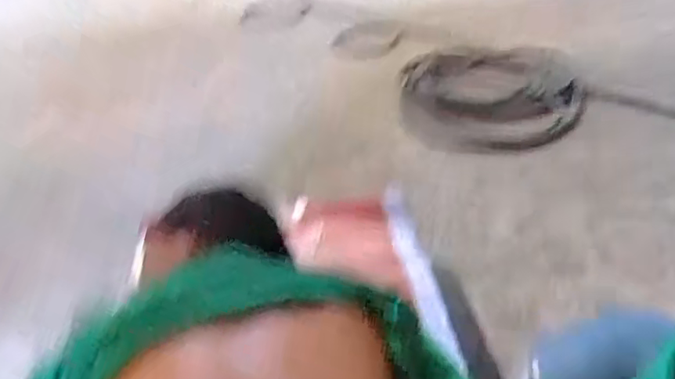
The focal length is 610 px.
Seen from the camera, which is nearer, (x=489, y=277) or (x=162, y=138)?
(x=489, y=277)

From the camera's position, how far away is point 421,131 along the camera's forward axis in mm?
1488

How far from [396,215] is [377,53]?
46.96 inches

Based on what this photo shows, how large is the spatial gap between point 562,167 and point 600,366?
2.208 feet

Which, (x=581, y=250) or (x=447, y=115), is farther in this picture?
(x=447, y=115)

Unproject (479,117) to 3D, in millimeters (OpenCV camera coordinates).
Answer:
(361, -182, 1550)

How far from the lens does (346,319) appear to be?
26.73 inches

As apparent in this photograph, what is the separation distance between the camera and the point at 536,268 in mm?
1048

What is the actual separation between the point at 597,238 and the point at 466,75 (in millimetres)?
764

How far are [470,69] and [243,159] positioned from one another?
685 millimetres

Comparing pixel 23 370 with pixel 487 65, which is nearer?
pixel 23 370

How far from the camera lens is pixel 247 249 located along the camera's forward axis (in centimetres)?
85.6

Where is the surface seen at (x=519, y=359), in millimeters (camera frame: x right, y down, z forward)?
(266, 248, 892)

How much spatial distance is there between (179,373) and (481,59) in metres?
1.39

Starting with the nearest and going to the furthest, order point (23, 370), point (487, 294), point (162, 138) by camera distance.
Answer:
point (23, 370) → point (487, 294) → point (162, 138)

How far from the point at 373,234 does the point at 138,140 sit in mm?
861

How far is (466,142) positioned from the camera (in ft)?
5.00

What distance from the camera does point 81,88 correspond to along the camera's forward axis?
1.66m

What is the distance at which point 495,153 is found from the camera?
1.41 m

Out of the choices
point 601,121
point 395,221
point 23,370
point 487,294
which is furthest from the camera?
point 601,121

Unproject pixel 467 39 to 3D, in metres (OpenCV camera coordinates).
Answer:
(0.556, -0.643, 2.617)

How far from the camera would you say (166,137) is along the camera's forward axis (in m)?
1.67

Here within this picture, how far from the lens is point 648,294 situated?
39.77 inches
